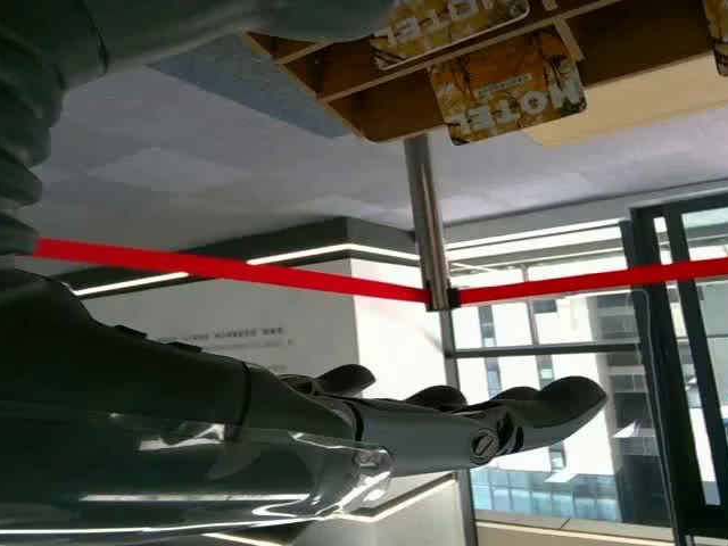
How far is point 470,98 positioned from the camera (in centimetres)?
20.3

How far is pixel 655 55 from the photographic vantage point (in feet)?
0.568

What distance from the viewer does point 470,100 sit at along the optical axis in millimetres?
204

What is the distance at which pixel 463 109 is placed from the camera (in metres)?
0.206

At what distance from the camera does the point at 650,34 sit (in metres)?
0.176

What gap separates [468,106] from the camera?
0.204 meters

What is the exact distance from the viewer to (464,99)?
205 mm

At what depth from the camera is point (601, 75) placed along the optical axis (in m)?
0.182

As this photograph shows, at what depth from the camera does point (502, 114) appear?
198 millimetres
